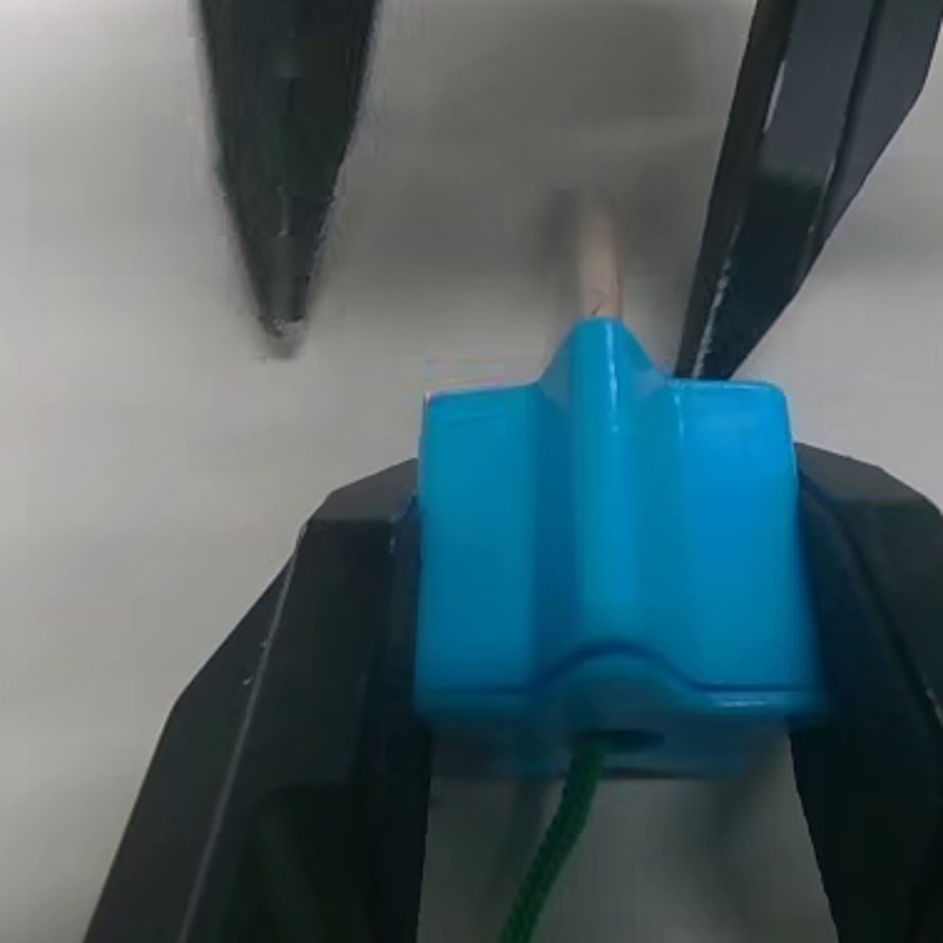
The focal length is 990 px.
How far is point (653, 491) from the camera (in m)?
0.075
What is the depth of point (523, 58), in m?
0.141
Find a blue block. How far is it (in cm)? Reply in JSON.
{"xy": [613, 568], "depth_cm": 6.9}
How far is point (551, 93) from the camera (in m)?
0.137
